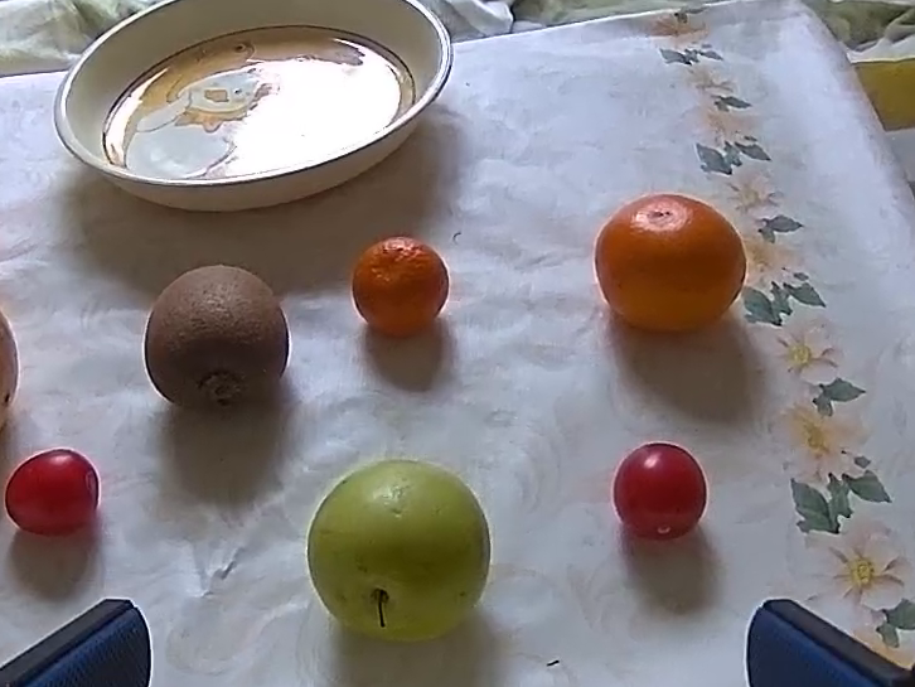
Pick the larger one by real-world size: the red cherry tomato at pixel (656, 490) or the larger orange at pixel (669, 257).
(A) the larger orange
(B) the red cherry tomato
A

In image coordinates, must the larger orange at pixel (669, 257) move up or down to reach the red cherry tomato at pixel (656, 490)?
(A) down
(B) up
A

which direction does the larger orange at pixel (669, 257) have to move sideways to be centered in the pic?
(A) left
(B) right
A

